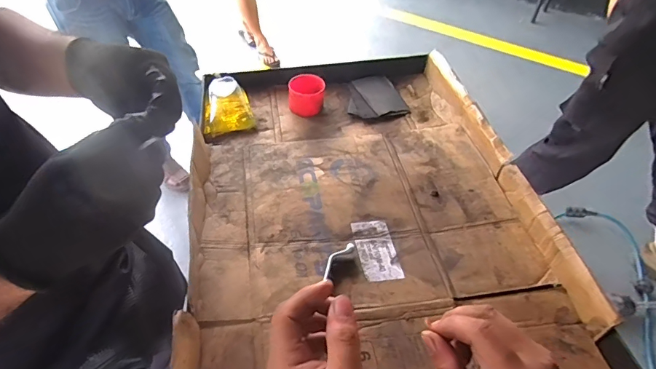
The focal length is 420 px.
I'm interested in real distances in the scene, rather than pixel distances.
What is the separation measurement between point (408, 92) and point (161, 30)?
92.8 centimetres

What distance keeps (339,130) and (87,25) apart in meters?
0.901

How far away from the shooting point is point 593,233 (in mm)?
1618

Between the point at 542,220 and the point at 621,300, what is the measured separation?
1.069 metres

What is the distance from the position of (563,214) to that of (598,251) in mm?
168

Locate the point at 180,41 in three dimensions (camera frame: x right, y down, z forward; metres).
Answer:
(-0.525, -0.504, 1.445)

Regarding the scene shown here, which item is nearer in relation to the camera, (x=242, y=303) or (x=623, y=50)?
(x=242, y=303)

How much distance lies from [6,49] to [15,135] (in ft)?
0.371

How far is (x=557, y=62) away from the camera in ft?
7.849

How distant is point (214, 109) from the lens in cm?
76.4

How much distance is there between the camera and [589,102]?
3.535 ft

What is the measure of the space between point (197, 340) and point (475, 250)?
1.224ft

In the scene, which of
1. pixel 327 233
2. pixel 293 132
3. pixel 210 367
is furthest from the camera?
pixel 293 132

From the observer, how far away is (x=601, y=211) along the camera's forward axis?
1685mm

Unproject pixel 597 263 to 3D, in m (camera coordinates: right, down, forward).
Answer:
(0.958, 0.289, 1.615)

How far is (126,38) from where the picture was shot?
4.258 feet

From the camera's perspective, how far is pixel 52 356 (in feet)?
1.423

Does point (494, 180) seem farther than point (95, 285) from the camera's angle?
Yes

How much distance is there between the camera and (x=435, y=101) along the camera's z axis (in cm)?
82.2

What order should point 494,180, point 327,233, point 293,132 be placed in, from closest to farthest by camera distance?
point 327,233
point 494,180
point 293,132

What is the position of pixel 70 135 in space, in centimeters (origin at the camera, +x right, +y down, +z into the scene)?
(-34.0, -6.5, 51.6)

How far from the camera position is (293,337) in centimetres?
29.3

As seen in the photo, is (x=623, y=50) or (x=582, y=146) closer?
(x=623, y=50)
